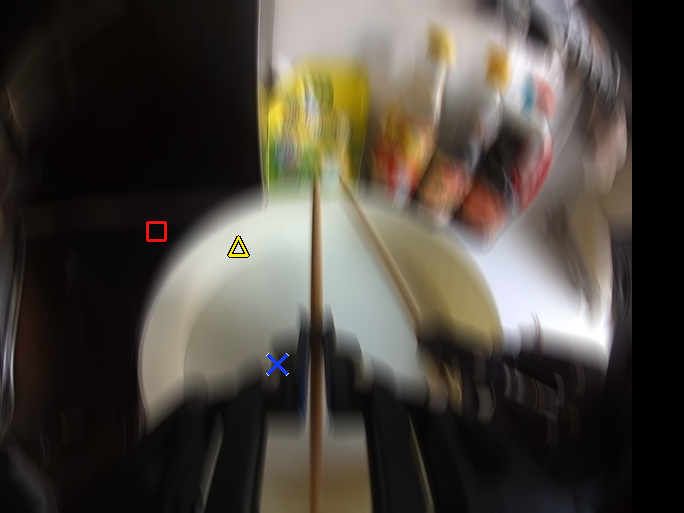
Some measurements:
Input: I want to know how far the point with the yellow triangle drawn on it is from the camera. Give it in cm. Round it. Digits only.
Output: 22
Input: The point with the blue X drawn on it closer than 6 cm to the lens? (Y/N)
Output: N
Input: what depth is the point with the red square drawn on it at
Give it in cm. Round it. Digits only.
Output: 27
